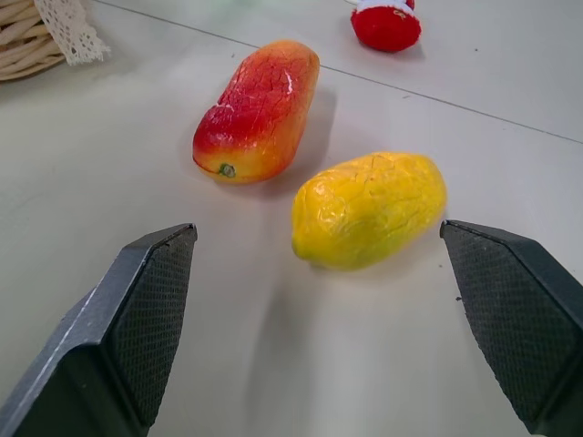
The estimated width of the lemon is 5 centimetres.
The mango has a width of 5 centimetres.
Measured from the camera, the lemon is 15 centimetres away.
